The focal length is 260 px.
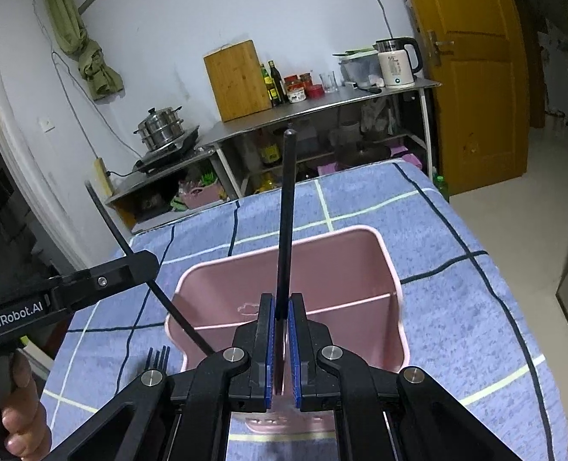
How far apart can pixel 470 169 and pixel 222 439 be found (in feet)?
5.668

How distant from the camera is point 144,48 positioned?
3.854ft

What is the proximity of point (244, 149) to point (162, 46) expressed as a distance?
87.0 cm

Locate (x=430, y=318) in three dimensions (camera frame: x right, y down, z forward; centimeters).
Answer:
(15.0, 8.9, 23.0)

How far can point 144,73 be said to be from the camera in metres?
1.274

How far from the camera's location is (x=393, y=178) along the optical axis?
0.443 m

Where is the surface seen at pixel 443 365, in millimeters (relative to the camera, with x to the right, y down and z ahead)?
(148, 122, 187)

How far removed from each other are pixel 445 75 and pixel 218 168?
1.244 meters

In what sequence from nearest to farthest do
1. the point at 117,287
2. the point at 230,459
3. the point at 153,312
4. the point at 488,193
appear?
the point at 117,287, the point at 230,459, the point at 153,312, the point at 488,193

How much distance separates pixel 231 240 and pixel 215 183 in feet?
2.845

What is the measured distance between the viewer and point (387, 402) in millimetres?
62

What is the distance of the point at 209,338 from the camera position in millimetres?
171

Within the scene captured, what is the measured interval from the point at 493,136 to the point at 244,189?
5.046 ft

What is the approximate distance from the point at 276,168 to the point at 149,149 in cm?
73.7

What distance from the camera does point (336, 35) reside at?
118.3cm

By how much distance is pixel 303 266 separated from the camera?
0.189 metres

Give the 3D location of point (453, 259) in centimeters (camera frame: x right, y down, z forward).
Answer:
(20.4, 3.3, 26.9)

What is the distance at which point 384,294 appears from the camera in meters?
0.156

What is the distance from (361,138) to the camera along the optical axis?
138.6cm

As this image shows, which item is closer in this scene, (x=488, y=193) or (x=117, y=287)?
(x=117, y=287)

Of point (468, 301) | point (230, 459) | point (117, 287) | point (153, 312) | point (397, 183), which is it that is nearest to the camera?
point (117, 287)

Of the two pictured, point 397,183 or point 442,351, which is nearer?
point 442,351

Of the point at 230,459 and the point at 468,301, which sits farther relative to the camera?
the point at 468,301
